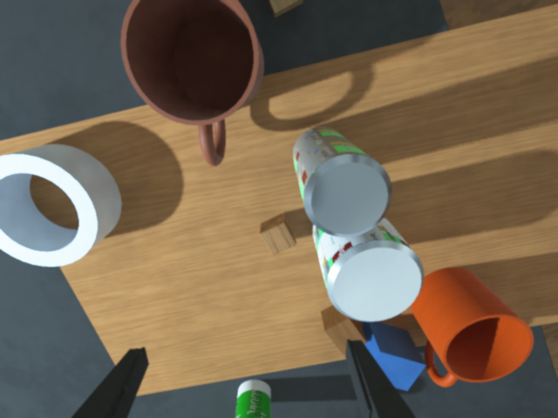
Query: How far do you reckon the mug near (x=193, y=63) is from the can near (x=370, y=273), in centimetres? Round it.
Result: 23 centimeters
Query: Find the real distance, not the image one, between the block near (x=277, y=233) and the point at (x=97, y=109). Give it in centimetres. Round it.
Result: 21 centimeters
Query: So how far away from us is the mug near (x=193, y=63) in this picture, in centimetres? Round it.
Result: 27 centimeters
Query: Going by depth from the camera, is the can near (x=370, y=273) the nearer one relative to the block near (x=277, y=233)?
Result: yep
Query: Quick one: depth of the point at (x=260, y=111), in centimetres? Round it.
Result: 29 centimeters
